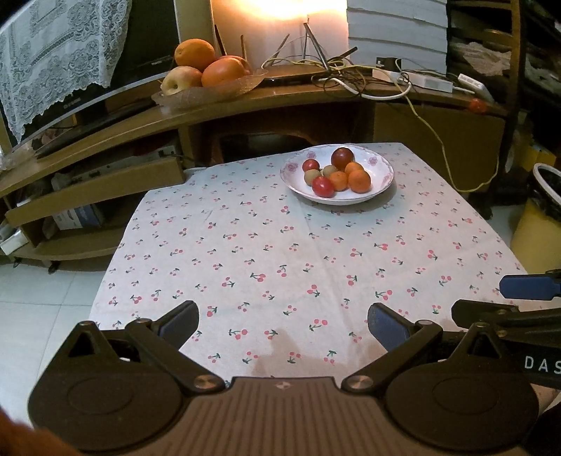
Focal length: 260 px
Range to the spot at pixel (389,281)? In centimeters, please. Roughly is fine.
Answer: Depth: 27 cm.
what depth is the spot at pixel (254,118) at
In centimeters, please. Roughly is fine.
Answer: 55 cm, roughly.
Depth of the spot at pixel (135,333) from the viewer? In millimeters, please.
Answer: Close to 78 mm.
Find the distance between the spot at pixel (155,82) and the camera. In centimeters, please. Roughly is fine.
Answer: Looks like 64 cm.
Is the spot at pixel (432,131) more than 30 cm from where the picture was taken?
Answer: Yes.
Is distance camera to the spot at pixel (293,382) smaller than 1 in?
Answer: No.
